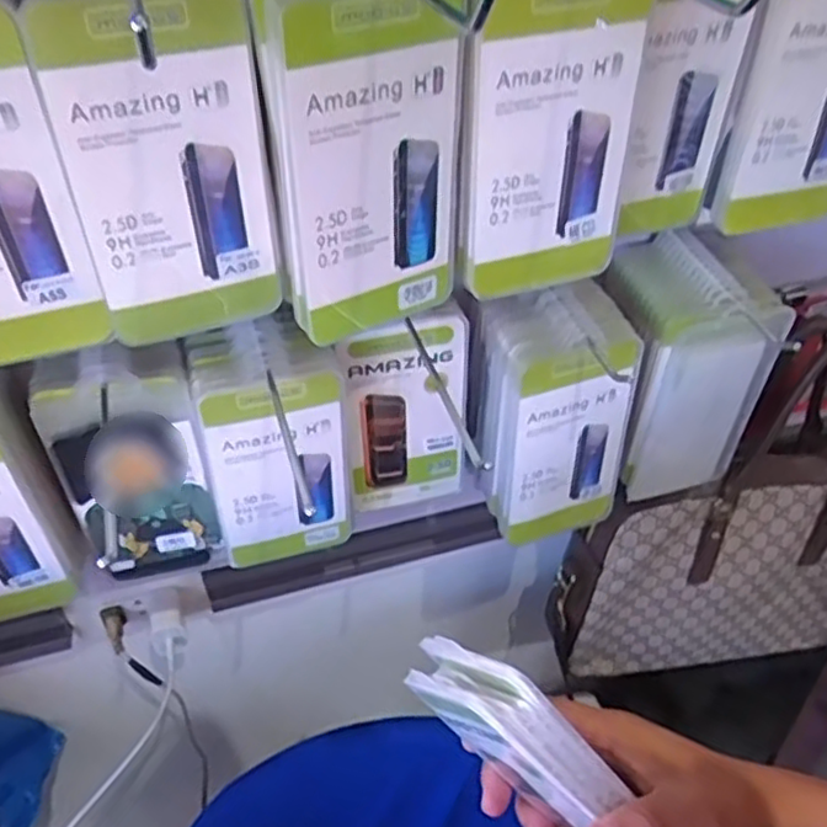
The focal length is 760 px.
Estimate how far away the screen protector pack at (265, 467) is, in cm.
49.3
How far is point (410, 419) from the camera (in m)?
0.528
